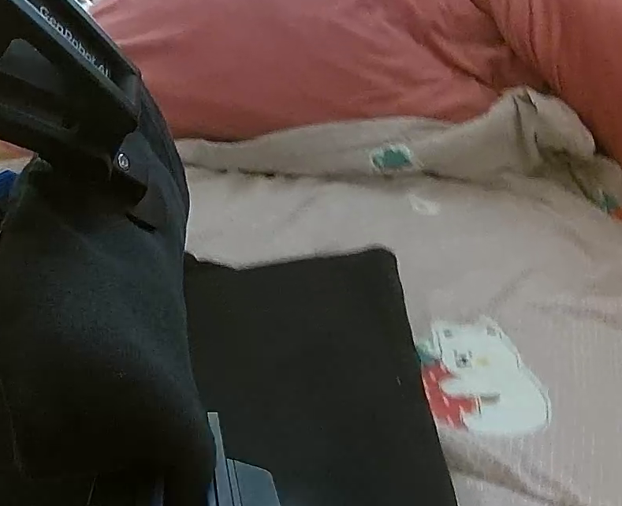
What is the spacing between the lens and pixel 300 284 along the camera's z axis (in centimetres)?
26.2

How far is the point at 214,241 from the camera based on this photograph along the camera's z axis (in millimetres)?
368

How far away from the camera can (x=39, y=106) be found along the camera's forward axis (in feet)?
0.30

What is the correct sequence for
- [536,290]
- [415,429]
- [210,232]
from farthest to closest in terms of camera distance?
1. [210,232]
2. [536,290]
3. [415,429]

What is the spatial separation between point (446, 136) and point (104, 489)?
1.481 ft

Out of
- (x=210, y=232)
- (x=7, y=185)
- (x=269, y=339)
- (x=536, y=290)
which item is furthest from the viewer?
(x=210, y=232)

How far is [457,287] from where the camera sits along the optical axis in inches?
12.11

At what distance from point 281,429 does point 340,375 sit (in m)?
0.04

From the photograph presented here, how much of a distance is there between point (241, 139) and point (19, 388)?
46.5 centimetres

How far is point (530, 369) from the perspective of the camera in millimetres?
236

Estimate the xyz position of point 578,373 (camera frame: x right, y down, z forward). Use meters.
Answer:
(0.150, 0.058, 0.230)

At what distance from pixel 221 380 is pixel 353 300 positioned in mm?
83

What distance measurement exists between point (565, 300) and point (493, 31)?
36.4 centimetres

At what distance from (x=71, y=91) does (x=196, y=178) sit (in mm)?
404

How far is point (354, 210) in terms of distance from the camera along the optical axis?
41.4cm

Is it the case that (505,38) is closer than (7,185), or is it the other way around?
(7,185)

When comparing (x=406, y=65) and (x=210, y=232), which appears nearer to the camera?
(x=210, y=232)

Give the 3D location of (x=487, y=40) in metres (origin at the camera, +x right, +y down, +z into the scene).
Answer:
(0.222, -0.249, 0.512)

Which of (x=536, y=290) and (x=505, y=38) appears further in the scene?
(x=505, y=38)

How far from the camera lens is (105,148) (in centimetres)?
11.4

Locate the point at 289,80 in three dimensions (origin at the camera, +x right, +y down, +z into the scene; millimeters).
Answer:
(-15, -179, 482)

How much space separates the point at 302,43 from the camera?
472 mm

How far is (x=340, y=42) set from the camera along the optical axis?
1.549ft
